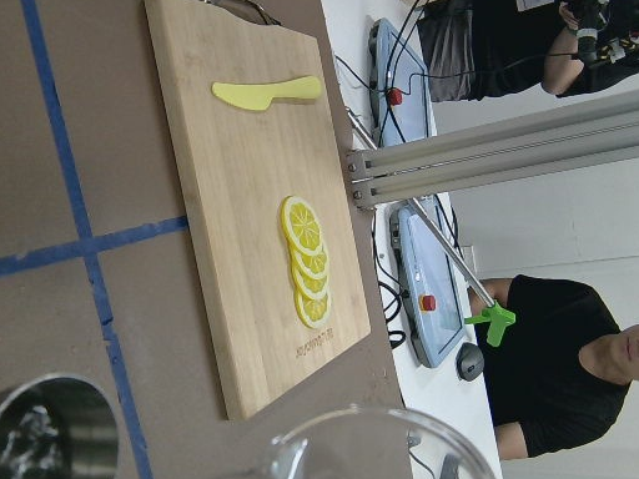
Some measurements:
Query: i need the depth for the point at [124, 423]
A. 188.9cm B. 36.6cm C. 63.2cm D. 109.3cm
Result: B
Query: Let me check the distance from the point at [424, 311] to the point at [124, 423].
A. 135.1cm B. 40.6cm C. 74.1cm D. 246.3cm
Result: C
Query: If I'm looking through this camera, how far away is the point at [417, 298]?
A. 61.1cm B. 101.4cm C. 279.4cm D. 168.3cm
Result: B
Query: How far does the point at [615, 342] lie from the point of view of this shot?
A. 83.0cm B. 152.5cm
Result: B
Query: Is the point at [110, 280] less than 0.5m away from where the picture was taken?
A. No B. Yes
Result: B
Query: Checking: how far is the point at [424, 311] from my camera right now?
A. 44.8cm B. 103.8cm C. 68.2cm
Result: B
